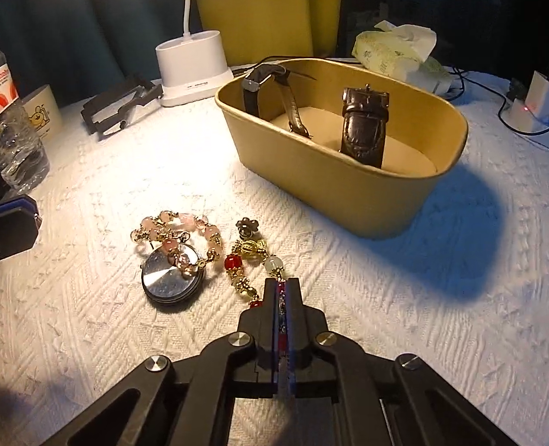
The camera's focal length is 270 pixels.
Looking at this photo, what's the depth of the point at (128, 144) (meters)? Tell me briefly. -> Around 0.245 m.
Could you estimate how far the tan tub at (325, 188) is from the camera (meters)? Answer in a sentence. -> It's about 0.139 m away.
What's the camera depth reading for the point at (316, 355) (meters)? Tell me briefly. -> 0.075 m or so.
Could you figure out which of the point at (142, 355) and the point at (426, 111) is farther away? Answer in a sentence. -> That would be the point at (426, 111).
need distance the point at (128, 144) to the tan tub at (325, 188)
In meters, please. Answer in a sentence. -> The distance is about 0.220 m.
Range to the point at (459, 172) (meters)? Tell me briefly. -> 0.177 m, roughly.
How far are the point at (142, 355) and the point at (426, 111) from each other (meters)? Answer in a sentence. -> I get 0.242 m.
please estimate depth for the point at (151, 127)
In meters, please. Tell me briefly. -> About 0.263 m.
